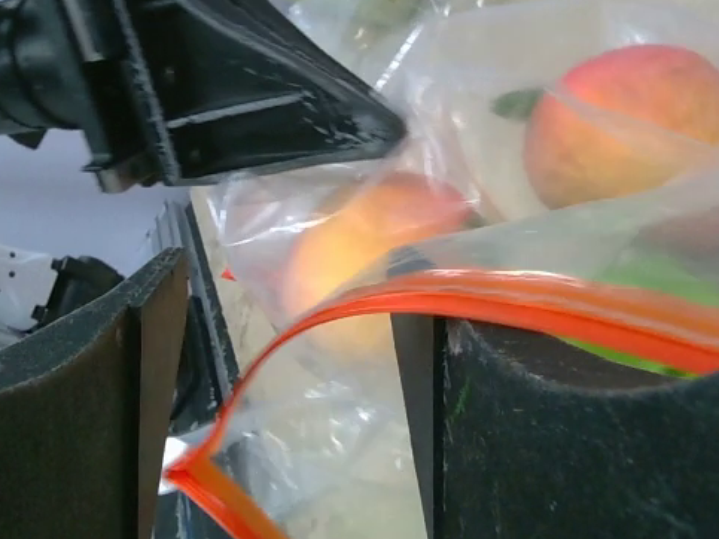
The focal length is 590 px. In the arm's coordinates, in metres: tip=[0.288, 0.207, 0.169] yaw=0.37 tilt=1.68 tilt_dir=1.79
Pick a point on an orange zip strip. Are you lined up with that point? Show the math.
Orange zip strip: at (695, 338)
Spot straight below the gripper: (641, 426)
Offset right in the picture ≈ 0.066 m
Offset up in the picture ≈ -0.052 m (measured in the arm's xy plane; from this camera angle, the point appears above the landing spot)
Picture right, in the arm's axes = (cos(yaw), sin(yaw)) = (cos(0.37), sin(0.37)) = (0.932, 0.362)
Picture up, in the arm's axes = (-sin(yaw), cos(yaw)) = (-0.362, 0.932)
Move = offset right · picture right + offset up · picture up = 0.066 · (0.932, 0.362) + (-0.052) · (-0.362, 0.932) = (0.080, -0.025) m
Target = tip + move = (0.288, 0.207) + (0.080, -0.025) = (0.368, 0.182) m
Distance to move = √(0.080² + (-0.025)²) = 0.084 m
Lined up (within 0.02 m)? 0.084 ≥ 0.02, so no
